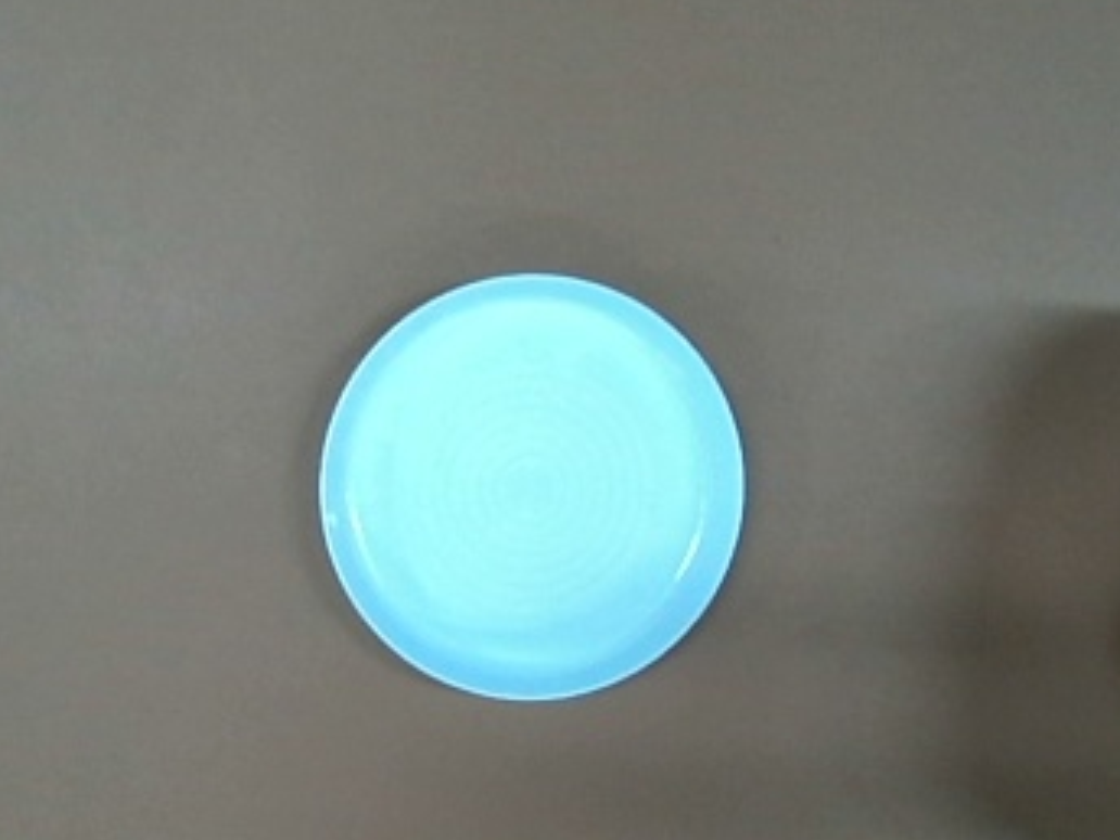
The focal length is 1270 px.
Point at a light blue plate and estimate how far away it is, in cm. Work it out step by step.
Location: (535, 450)
Opposite edges: (533, 275), (533, 698)
Size in the image = 698 - 275 = 423 px
Real size ≈ 18.5 cm
Depth = focal length * real size / size in the image = 1270 * 18.5 / 423 = 55.5 cm
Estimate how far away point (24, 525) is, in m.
0.557
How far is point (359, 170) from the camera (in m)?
0.548
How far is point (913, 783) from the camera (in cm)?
60.0
